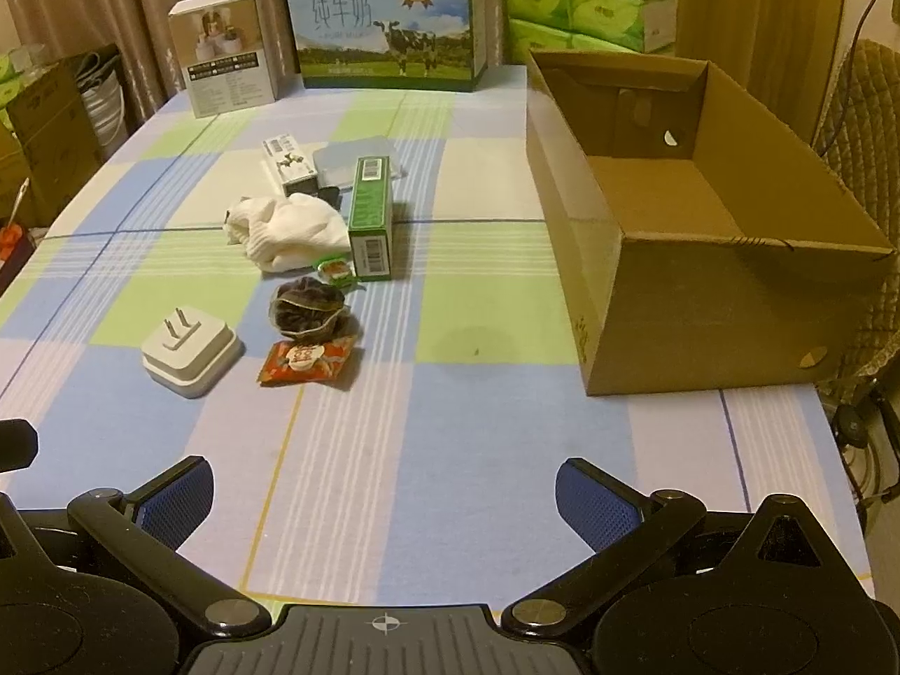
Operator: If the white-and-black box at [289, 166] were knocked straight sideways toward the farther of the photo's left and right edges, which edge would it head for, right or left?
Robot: Right.
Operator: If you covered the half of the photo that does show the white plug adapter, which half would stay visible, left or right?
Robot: Right.
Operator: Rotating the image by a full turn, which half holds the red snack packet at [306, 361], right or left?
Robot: Left.
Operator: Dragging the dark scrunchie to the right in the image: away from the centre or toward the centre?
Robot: Toward the centre.
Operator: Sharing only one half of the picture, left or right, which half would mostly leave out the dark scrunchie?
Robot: Right.
